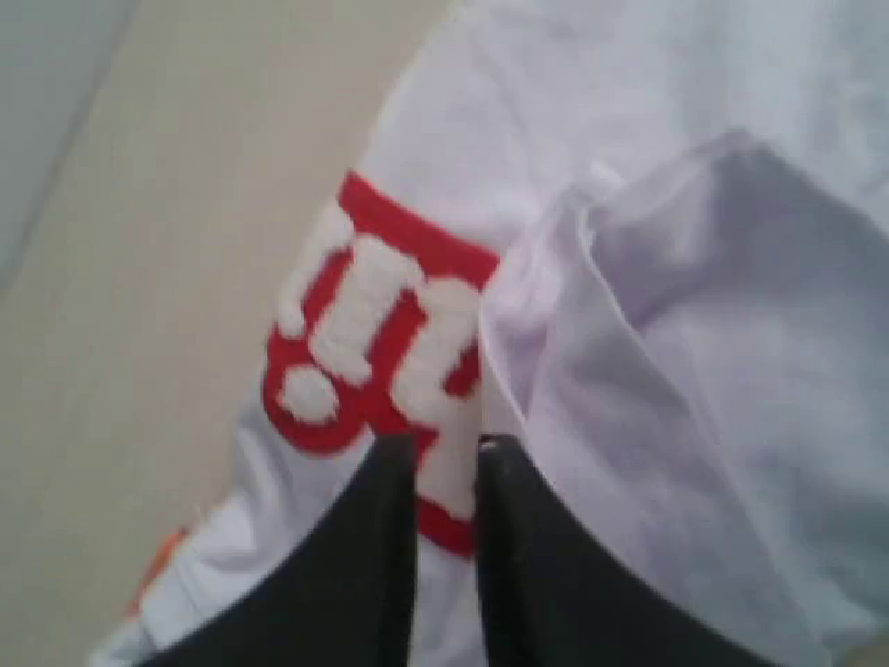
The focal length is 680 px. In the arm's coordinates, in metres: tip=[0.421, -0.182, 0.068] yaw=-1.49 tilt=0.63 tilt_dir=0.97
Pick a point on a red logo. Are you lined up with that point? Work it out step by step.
Red logo: at (368, 335)
Spot straight below the gripper: (599, 420)
Error right in the picture ≈ -0.059 m
Error up in the picture ≈ 0.024 m
Picture right, in the arm's axes = (cos(yaw), sin(yaw)) = (cos(-1.49), sin(-1.49)) = (0.081, -0.997)
Picture up, in the arm's axes = (-sin(yaw), cos(yaw)) = (0.997, 0.081)
Move = error right × picture right + error up × picture up = -0.059 × (0.081, -0.997) + 0.024 × (0.997, 0.081) = (0.019, 0.061) m
Target = tip + move = (0.421, -0.182) + (0.019, 0.061) = (0.440, -0.121) m
Distance to move = √(0.019² + 0.061²) = 0.064 m
Lined up (within 0.02 m)? 0.064 ≥ 0.02, so no
